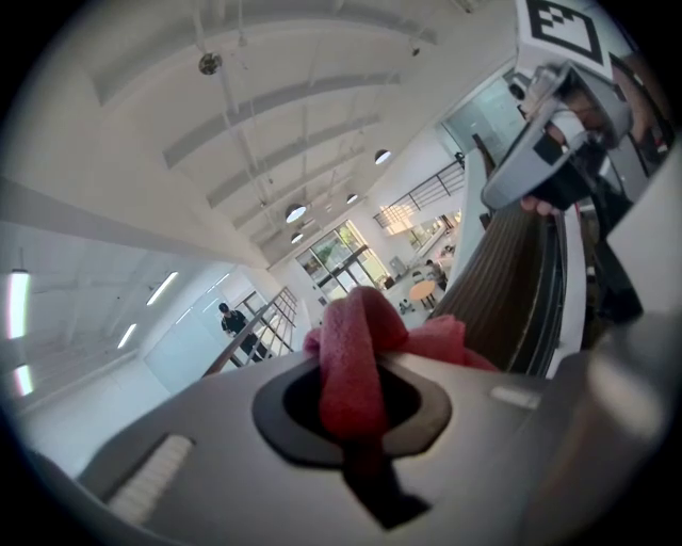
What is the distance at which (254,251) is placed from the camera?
5448 millimetres

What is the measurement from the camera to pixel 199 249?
5.271 feet

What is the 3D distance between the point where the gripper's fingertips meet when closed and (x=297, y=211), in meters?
3.615

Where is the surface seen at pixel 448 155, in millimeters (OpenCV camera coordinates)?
(3126, -3284, 3679)

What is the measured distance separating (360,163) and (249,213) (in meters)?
5.053

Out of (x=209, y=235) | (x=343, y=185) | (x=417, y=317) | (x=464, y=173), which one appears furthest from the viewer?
(x=343, y=185)

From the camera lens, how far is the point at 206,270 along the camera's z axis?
3.885m

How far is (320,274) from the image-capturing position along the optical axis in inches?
313.72

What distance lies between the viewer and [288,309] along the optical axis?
15.621ft

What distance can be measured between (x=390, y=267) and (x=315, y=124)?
24.696 feet

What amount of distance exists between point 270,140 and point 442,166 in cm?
487.7

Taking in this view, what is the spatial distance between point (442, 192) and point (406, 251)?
481.0 cm

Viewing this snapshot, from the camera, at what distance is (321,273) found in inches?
314.83

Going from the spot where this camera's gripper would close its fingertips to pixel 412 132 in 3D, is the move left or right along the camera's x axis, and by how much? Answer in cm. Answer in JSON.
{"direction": "right", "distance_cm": 215.4}

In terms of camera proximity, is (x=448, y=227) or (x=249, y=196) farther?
(x=448, y=227)

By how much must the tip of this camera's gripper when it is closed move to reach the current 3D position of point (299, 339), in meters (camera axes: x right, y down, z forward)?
(-0.860, 1.427, 2.868)

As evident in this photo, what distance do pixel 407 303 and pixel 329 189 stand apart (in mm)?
6091

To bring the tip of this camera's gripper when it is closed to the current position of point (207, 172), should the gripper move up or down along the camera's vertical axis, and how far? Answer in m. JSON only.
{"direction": "up", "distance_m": 1.861}

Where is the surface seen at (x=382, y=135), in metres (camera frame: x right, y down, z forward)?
(1.377, -4.546, 4.622)

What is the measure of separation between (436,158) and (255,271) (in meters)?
6.840

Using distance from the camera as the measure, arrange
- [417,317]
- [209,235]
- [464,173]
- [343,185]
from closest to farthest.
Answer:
[209,235], [464,173], [417,317], [343,185]

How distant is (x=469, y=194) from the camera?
2436 millimetres

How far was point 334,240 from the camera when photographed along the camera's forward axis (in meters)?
8.309

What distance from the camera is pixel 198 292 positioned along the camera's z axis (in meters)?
3.695

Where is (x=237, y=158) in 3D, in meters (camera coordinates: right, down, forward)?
(-2.166, -2.208, 2.571)

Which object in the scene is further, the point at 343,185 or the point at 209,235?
the point at 343,185

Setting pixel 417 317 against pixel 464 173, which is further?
pixel 417 317
